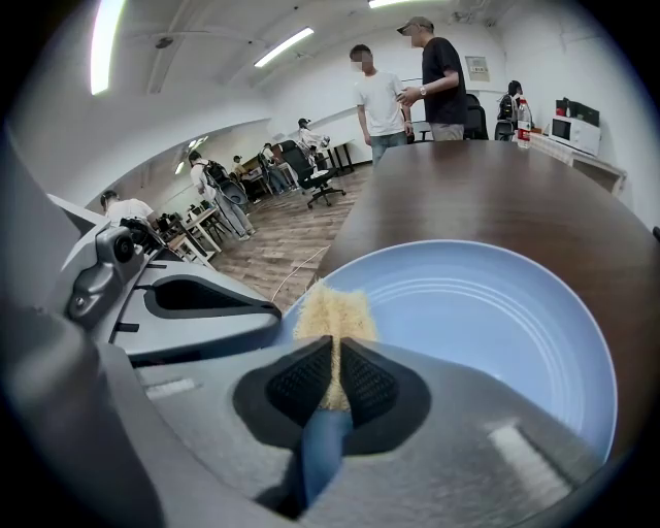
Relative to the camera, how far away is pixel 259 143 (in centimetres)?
382.1

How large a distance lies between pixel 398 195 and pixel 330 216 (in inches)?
74.09

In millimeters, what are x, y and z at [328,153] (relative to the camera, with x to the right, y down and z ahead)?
(-127, -2654, 3432)

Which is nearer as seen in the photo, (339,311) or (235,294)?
(235,294)

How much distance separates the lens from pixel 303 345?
0.09 metres

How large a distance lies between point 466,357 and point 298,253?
5.560ft

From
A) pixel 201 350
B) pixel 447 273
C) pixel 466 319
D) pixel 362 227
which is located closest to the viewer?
pixel 201 350

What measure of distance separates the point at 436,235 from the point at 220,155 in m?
5.76

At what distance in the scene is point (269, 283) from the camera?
148.3 cm

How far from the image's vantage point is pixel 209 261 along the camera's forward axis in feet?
8.37

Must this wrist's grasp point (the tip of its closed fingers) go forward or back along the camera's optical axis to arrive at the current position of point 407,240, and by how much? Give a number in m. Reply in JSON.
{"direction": "forward", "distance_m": 0.083}

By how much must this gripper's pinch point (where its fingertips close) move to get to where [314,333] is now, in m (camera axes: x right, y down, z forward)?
(-0.009, 0.008, 0.016)

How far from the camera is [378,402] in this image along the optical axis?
6.3 cm

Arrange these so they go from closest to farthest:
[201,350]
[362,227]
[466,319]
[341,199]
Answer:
[201,350] → [466,319] → [362,227] → [341,199]

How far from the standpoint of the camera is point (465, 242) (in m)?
0.11

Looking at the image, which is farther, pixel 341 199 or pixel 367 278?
pixel 341 199

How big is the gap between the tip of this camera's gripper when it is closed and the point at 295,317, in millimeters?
37

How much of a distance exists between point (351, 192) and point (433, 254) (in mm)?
2682

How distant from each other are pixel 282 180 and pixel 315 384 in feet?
15.77

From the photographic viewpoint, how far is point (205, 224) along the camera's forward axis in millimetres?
3044

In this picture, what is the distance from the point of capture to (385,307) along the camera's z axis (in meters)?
0.13

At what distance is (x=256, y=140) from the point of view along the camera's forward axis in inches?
147.05

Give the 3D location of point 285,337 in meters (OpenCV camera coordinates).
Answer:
(-0.042, 0.068, 0.125)

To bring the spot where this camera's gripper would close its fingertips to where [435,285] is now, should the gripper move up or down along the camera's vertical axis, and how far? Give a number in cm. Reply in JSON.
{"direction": "up", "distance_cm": 3.1}

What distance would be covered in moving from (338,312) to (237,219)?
3023 millimetres

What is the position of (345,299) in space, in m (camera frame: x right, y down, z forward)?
(0.011, 0.035, 0.135)
